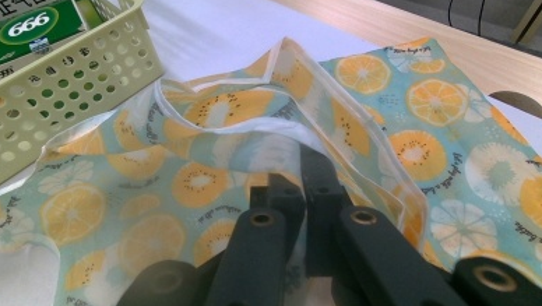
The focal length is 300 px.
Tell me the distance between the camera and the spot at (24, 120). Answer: Around 253 mm.
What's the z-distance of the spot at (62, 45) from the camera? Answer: Around 259 mm.
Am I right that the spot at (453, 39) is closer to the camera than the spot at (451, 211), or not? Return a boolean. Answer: False
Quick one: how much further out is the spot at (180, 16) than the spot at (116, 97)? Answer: Around 92 mm.
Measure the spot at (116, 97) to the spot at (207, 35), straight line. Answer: Around 132 mm.
